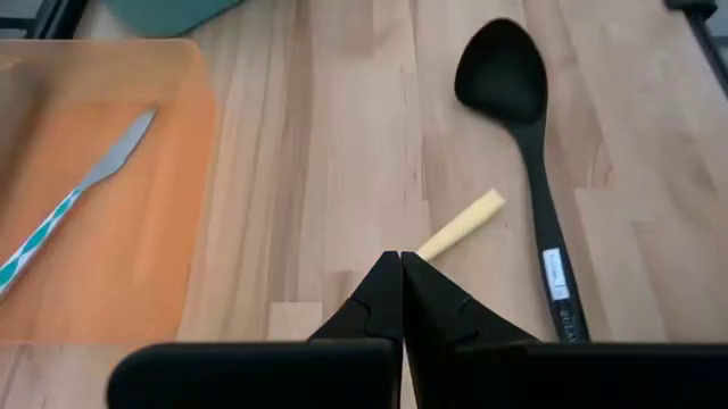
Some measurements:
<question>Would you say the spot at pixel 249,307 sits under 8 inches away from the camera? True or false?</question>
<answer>false</answer>
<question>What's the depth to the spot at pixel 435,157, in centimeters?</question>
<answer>35.8 centimeters</answer>
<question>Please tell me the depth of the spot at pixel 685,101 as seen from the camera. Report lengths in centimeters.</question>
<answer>39.3 centimeters</answer>
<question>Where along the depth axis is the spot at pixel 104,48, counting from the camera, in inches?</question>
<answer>13.0 inches</answer>
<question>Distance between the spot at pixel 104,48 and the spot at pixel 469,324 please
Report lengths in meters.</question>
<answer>0.406 meters</answer>
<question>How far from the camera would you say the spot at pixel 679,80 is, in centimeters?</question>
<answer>40.5 centimeters</answer>
